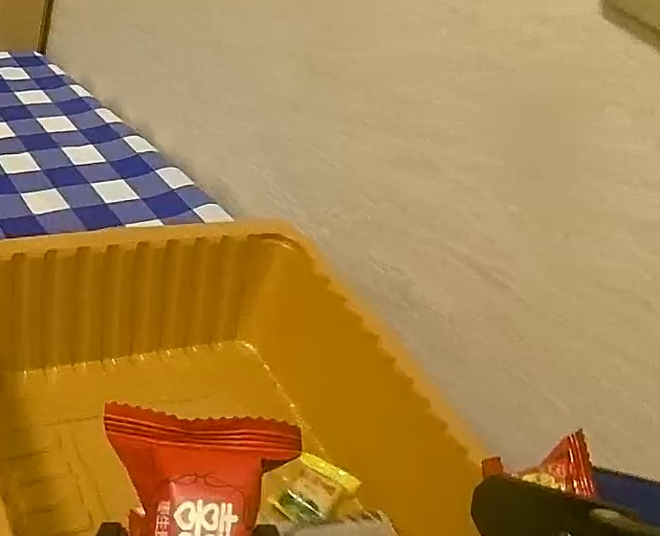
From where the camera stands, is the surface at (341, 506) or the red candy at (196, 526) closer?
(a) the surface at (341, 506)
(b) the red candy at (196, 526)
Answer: (b)
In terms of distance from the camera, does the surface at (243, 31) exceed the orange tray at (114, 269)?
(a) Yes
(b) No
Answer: (a)
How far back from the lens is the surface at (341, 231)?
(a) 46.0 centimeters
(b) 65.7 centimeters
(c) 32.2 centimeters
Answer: (a)
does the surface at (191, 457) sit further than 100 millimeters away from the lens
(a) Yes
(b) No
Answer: (a)
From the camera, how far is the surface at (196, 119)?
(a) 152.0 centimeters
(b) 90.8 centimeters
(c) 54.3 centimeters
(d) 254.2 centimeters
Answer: (c)
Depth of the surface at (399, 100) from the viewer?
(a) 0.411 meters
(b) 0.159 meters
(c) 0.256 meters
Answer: (a)
